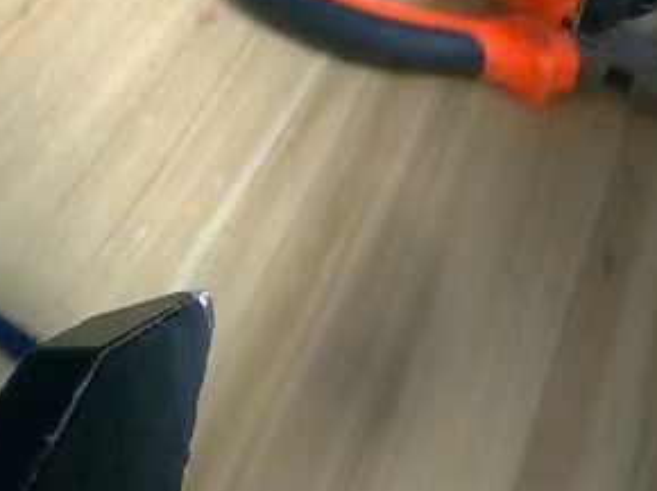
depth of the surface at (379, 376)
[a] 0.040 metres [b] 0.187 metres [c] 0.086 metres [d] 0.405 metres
[b]
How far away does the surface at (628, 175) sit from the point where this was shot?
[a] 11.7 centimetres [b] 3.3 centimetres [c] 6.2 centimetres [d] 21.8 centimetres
[d]
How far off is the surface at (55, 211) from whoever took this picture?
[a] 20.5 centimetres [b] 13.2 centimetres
[a]
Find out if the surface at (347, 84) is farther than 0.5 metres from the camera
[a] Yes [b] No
[b]
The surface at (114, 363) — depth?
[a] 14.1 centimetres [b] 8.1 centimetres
[b]
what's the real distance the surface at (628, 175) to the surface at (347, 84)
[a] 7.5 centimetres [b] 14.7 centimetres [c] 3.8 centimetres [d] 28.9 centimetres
[a]
